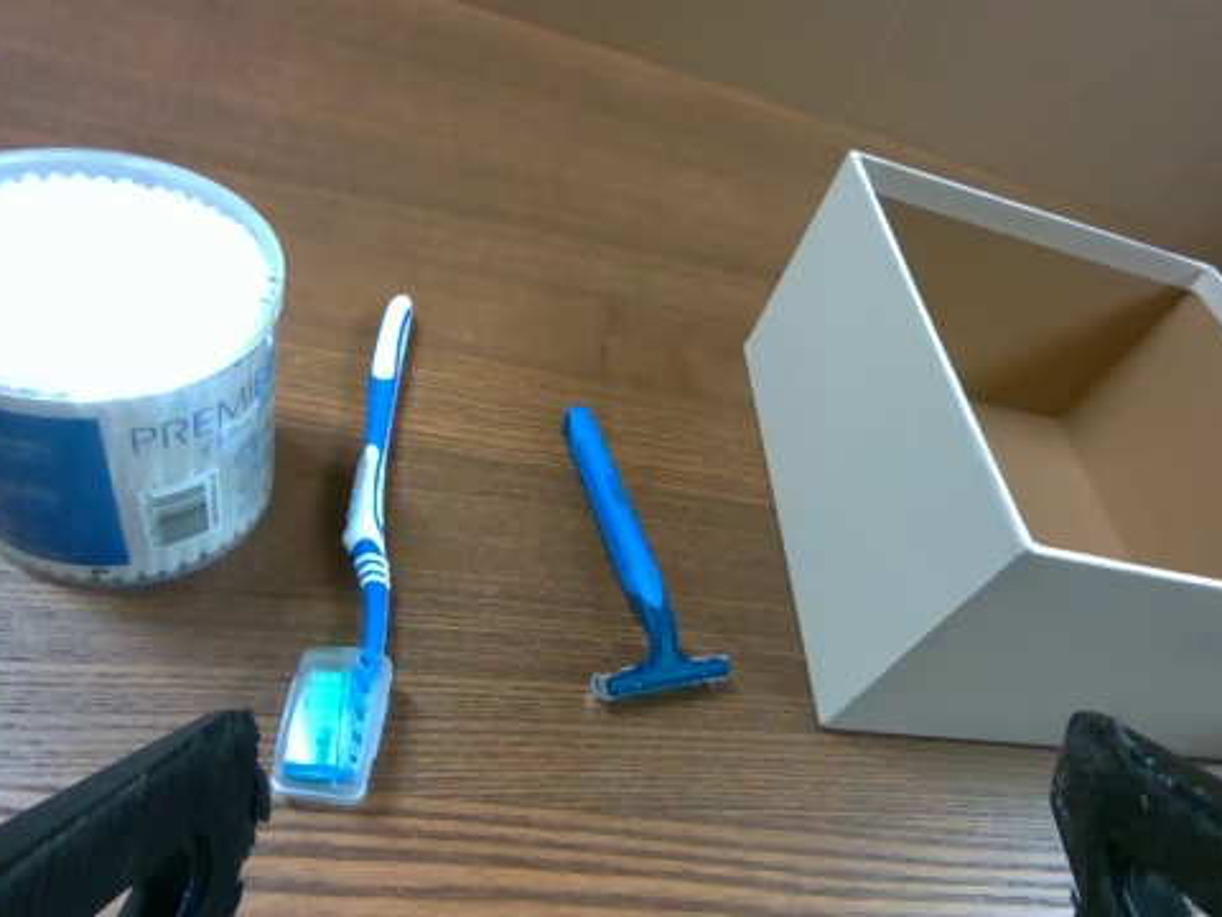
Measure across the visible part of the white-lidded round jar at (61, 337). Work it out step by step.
True size: about 10.7 cm
Edges: (46, 575), (73, 150)
Apparent size = sqrt((73 - 46)^2 + (575 - 150)^2) = 426 px
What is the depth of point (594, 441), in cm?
29.7
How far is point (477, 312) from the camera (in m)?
0.340
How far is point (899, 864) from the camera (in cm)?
24.4
